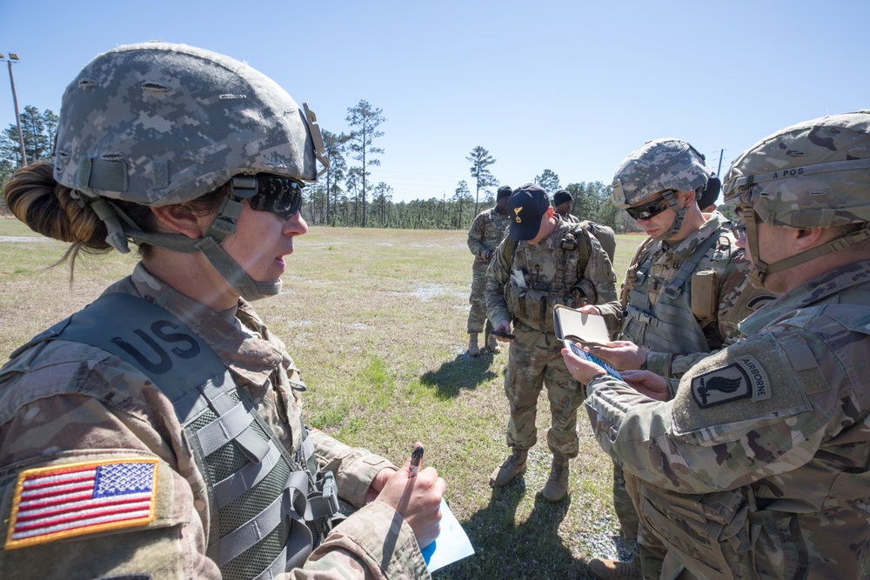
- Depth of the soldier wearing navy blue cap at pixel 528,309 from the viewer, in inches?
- Approx. 96.1 inches.
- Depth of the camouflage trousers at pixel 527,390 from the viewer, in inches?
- Approx. 97.6 inches.
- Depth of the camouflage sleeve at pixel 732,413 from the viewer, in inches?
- Approx. 37.3 inches.
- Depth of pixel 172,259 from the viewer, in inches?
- Approx. 38.1 inches.
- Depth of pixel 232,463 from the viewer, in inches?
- Approx. 33.2 inches.
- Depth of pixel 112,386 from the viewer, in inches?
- Approx. 28.2 inches.
